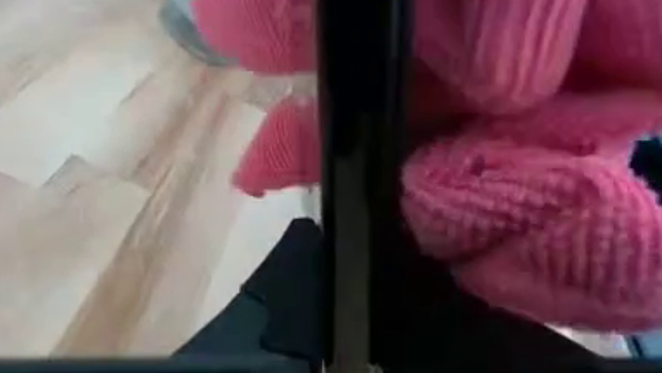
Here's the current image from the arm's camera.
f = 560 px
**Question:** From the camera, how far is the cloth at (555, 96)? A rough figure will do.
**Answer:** 8 cm

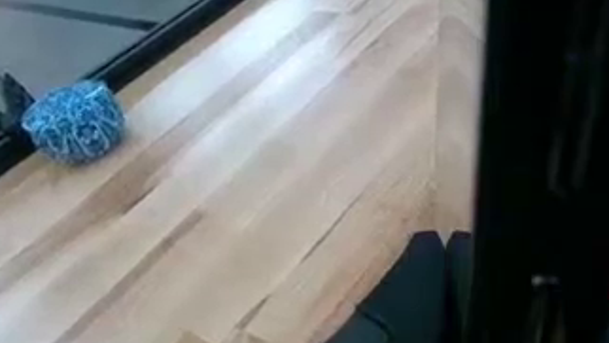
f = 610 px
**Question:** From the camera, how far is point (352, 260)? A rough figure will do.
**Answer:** 32 cm

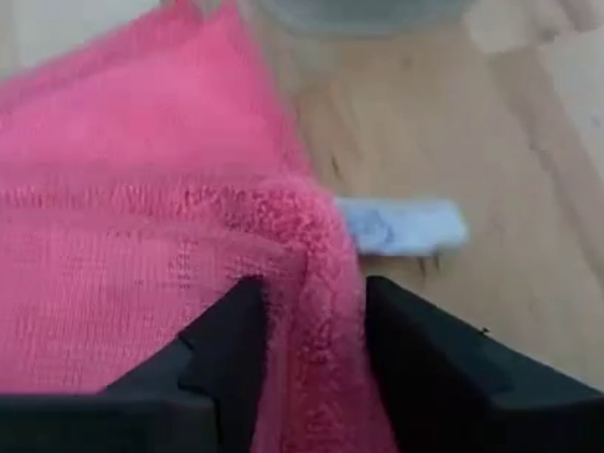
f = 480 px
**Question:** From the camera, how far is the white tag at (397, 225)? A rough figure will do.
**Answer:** 12 cm

